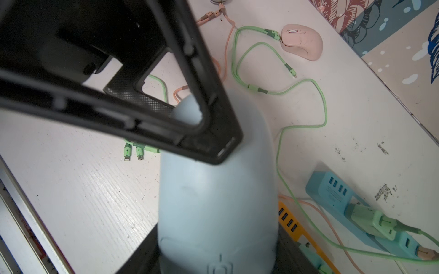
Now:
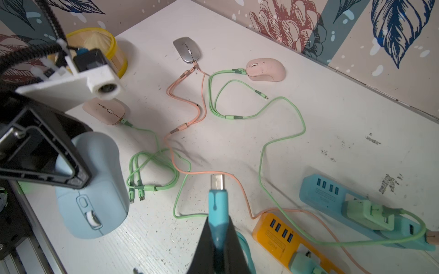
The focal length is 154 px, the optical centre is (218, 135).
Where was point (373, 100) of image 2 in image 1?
[394, 109]
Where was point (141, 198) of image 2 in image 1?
[140, 157]
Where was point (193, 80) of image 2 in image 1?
[216, 28]
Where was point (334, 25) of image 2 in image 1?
[391, 11]
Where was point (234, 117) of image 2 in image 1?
[258, 89]
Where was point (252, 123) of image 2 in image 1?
[275, 101]
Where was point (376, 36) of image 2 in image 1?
[430, 40]
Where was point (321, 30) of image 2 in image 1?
[374, 12]
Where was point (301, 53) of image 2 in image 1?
[339, 33]
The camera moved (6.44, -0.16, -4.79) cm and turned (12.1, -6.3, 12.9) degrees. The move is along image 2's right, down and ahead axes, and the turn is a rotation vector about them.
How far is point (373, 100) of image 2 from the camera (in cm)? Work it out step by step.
In image 1: (394, 109)
Lens distortion: small
Without the rotation = (394, 109) rotated by (-12.1, 6.3, -12.9) degrees = (421, 96)
Parallax in x = 421 − 373 = 48 px
Pixels from centre = 421 − 218 = 203 px
Depth = (focal length × move right − pixels from centre × move ahead) ÷ parallax = (154 × 6.44 − 203 × (-4.79)) ÷ 48 = (991.76 − (-972.37)) ÷ 48 = 1964.13 ÷ 48 = 40.9 cm
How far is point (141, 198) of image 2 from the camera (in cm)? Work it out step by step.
In image 1: (140, 157)
Lens distortion: small
Without the rotation = (140, 157) rotated by (-12.1, 6.3, -12.9) degrees = (166, 205)
Parallax in x = 166 − 141 = 25 px
Pixels from centre = 166 − 218 = -52 px
Depth = (focal length × move right − pixels from centre × move ahead) ÷ parallax = (154 × 6.44 − (-52) × (-4.79)) ÷ 25 = (991.76 − 249.08) ÷ 25 = 742.68 ÷ 25 = 29.7 cm
